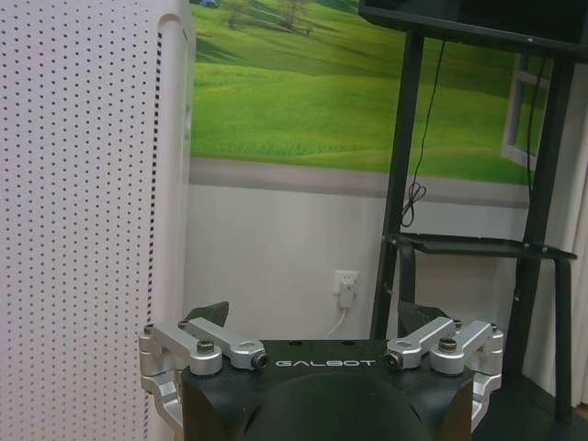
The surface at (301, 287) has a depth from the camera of 122.2 centimeters.
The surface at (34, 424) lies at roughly 64.1 centimeters from the camera.
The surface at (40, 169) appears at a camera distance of 58.1 centimeters.
